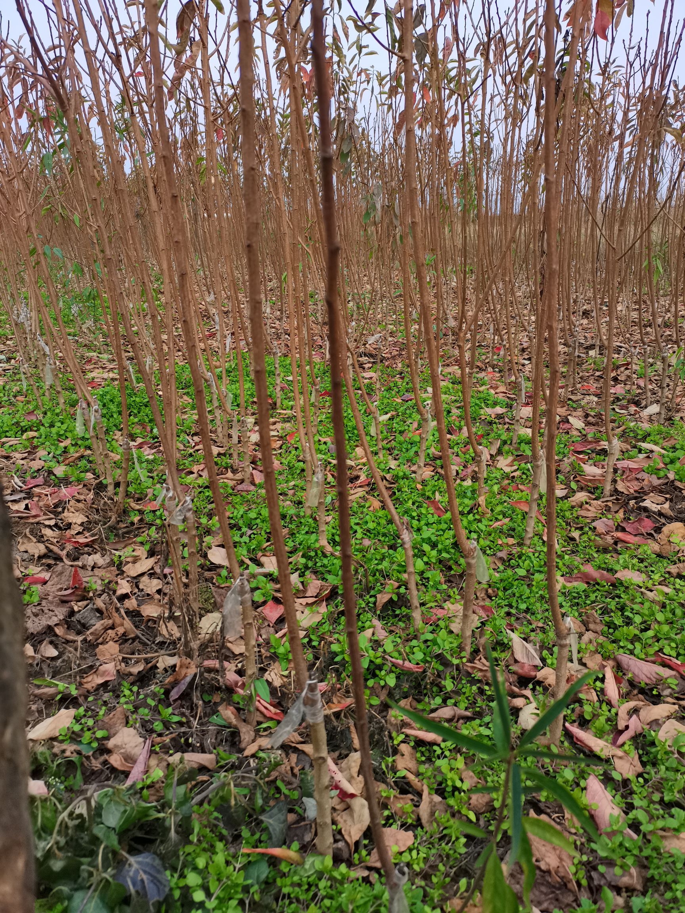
[request] Can you estimate how far the clear plastic grafting wrap seen at x=299, y=712 is from the red fallen leaf seen at x=278, y=854? In meters, please. Reply in plain English.
[reply] Going straight from the red fallen leaf seen at x=278, y=854 to the clear plastic grafting wrap seen at x=299, y=712 covers 0.186 meters.
[request] Is pixel x=636, y=709 nearer the camera than the red fallen leaf seen at x=278, y=854, or is it the reverse? Reply in plain English.
[reply] Between pixel x=636, y=709 and the red fallen leaf seen at x=278, y=854, the one more in the foreground is the red fallen leaf seen at x=278, y=854.
[request] Which would the camera see as farther away: the clear plastic grafting wrap seen at x=299, y=712 or pixel x=380, y=684? Reply in plain English.
[reply] Of the two, the clear plastic grafting wrap seen at x=299, y=712 and pixel x=380, y=684, the farther is pixel x=380, y=684.
[request] Tell me how far into the scene pixel x=72, y=736 sits, measured from the camera. In meters, please. Reply in plain English.
[reply] Pixel x=72, y=736 appears at a camera distance of 0.749 meters.
[request] Does the gap between the lens and pixel x=184, y=720 exceed 1.9 meters?
[reply] no
[request] what is distance between pixel x=72, y=736 and pixel x=636, y=709
In meters, please. Reply in plain English.
[reply] Pixel x=636, y=709 lies at a distance from pixel x=72, y=736 of about 0.691 meters.
